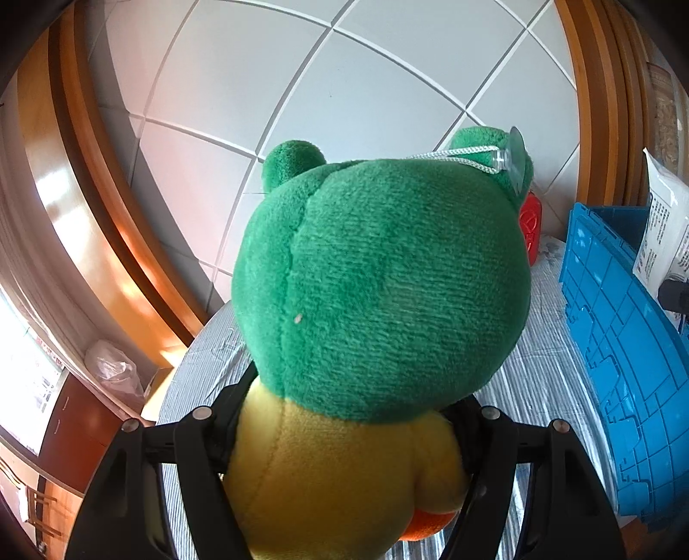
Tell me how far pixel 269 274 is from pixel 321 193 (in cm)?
2.6

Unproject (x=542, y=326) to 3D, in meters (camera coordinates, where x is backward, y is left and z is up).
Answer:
(-0.504, -0.478, -0.084)

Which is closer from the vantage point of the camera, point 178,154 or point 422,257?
point 422,257

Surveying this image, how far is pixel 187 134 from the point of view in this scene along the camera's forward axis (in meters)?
0.565

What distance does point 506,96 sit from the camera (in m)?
0.500

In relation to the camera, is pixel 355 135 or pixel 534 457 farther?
pixel 355 135

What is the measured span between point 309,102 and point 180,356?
104.3cm

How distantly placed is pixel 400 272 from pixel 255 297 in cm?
4.1

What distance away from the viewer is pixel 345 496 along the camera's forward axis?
5.5cm

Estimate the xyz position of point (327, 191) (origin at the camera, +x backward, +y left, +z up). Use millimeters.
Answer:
(-69, 4, 27)

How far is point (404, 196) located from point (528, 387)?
0.547 m

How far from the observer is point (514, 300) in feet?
0.211

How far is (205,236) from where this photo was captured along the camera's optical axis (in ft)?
2.565

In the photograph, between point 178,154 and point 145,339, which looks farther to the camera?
point 145,339

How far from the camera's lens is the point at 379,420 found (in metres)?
0.067

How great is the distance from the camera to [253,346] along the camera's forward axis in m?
0.076

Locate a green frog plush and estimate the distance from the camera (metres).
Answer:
[383, 280], 0.063 metres

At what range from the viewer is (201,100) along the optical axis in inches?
19.95
